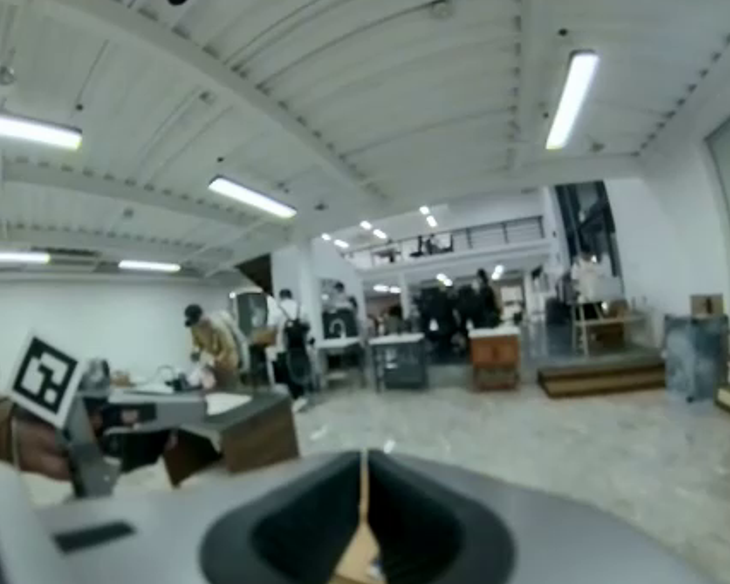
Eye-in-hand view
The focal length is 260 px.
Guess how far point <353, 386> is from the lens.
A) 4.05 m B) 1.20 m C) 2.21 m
A
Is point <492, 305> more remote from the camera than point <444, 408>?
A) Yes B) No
A
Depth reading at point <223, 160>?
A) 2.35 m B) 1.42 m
A
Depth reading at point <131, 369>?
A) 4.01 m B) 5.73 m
A
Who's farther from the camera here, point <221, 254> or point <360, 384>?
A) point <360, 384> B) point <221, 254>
B
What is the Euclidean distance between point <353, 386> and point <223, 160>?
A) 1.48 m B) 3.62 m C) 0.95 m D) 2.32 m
B
